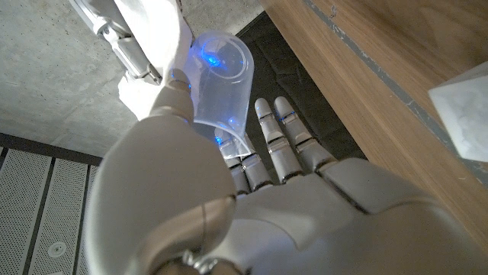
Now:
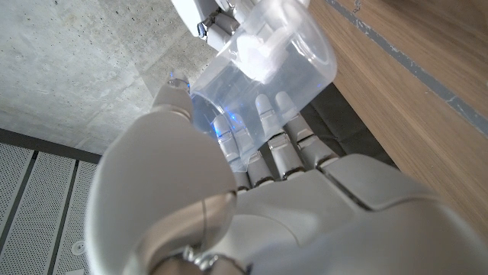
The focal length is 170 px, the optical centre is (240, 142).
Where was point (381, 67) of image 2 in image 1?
[354, 70]
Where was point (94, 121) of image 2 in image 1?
[72, 117]
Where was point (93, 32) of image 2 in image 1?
[69, 21]
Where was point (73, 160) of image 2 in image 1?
[49, 157]
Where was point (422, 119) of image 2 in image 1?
[388, 120]
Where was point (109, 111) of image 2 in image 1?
[89, 106]
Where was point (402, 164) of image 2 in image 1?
[374, 160]
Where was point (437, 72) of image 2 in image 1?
[398, 77]
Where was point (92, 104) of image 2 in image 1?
[70, 98]
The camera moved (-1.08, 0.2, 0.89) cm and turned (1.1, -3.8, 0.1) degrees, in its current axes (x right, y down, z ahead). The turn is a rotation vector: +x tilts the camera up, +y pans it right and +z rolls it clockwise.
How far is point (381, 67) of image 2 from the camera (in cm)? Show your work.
Match in image 1: (354, 70)
Lens distortion: small, but non-square pixels can throw off triangulation
Depth ≈ 28.9 cm
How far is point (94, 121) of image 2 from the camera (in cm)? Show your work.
Match in image 1: (72, 117)
Lens distortion: small
Without the rotation = (72, 117) rotated by (-1.1, 3.8, -0.1) degrees = (93, 122)
Parallax in x = 93 - 94 = -1 px, too small to triangulate
Depth ≈ 99.7 cm
